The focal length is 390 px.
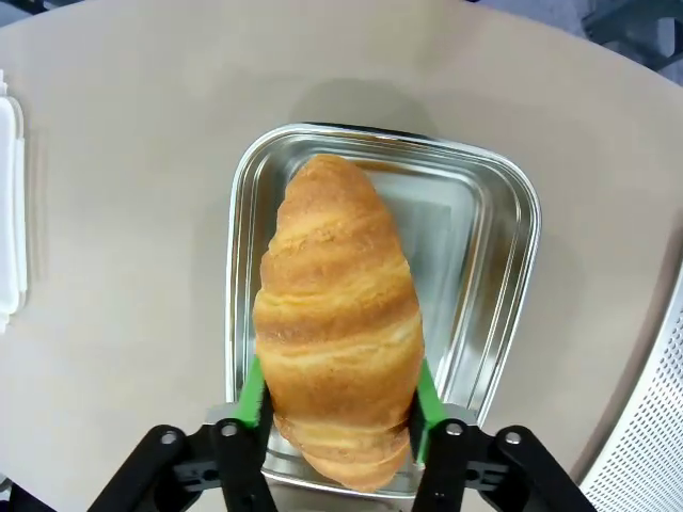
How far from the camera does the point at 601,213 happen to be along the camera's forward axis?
0.188 meters

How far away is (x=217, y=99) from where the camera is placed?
0.630 ft

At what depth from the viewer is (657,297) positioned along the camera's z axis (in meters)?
0.196

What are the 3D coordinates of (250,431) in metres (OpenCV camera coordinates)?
(-0.025, 0.046, 0.097)

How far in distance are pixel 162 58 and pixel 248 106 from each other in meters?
0.065

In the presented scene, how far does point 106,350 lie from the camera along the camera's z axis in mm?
252

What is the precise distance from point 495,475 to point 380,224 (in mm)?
78

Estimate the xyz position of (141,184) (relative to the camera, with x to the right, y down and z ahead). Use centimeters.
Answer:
(-12.3, -4.9, 21.1)

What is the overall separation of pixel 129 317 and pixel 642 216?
0.342 metres

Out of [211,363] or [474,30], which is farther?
[211,363]

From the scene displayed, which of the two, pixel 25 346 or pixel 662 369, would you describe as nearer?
pixel 662 369

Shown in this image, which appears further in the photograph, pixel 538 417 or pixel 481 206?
pixel 538 417

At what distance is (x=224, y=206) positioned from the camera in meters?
0.209

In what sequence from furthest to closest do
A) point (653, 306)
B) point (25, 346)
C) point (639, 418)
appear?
point (25, 346)
point (639, 418)
point (653, 306)

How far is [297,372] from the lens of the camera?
0.360ft

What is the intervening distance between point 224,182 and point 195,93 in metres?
0.055

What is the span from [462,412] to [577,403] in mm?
184

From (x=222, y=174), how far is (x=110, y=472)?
0.325 metres

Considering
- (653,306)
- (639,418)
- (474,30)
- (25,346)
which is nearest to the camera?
(474,30)

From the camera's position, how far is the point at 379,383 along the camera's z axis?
0.107m

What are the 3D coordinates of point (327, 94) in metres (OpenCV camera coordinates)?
(-0.008, -0.087, 0.186)

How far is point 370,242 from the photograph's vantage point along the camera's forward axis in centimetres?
10.9

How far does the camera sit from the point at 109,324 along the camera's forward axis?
24.4 centimetres
